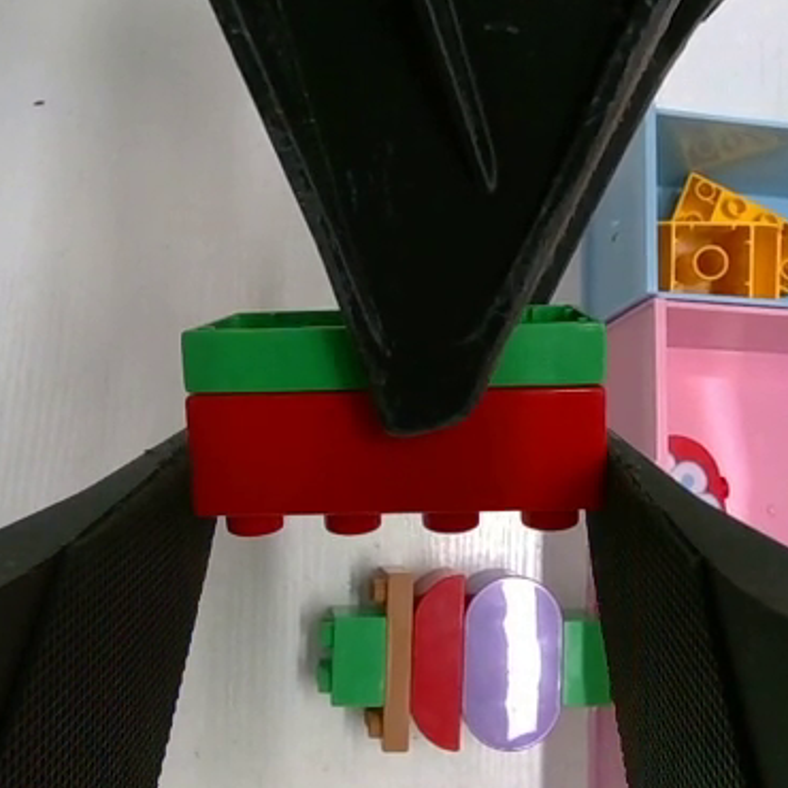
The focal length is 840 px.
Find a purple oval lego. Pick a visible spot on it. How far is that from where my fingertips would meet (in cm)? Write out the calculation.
Where the fingertips would meet: pixel (401, 446), depth ~ 14.9 cm
Purple oval lego: pixel (514, 622), depth ~ 31.5 cm
Ahead = object depth - fingertip depth = 31.5 - 14.9 = 16.6 cm
Right of the fingertips ~ 3.5 cm
Down from the fingertips ~ 8.5 cm
Total distance = sqrt(ahead**2 + right**2 + down**2) = sqrt(16.6**2 + 3.5**2 + 8.5**2) = 19.0 cm
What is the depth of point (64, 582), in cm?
8.6
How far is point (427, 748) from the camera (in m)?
0.33
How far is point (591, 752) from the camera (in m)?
0.34
